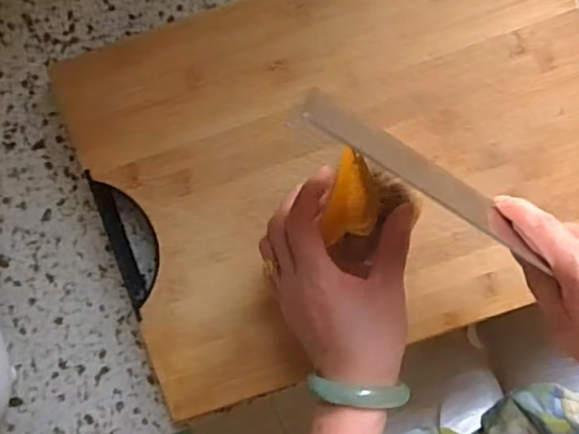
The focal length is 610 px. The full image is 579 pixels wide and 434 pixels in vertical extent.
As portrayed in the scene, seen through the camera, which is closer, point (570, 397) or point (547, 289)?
point (547, 289)

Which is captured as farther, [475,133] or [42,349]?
[42,349]

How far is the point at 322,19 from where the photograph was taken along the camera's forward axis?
0.45m

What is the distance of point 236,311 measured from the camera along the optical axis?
1.589 ft

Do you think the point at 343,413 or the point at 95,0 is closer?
the point at 343,413

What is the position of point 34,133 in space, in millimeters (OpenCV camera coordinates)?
(-203, -69, 521)

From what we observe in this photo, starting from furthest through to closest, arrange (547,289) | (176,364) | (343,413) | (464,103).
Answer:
(176,364) → (464,103) → (343,413) → (547,289)

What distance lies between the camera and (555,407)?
436 mm

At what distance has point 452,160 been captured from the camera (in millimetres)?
450

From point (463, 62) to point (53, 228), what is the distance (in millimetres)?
354

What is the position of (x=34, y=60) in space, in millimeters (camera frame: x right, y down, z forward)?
(-201, -127, 515)

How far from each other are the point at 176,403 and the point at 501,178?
1.007ft

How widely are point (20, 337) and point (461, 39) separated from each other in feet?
1.40

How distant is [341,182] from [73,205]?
23.9 cm

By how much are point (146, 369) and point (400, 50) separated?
1.085 ft

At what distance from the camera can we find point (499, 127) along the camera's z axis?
0.44m

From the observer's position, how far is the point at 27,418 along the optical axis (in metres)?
0.55

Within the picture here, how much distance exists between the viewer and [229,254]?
0.48m

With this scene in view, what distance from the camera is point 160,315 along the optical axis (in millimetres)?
494

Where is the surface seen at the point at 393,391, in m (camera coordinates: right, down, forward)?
(0.067, 0.110, 0.385)

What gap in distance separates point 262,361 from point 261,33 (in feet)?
0.83

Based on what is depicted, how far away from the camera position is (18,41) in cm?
51.6

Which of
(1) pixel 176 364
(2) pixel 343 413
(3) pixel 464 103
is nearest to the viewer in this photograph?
(2) pixel 343 413
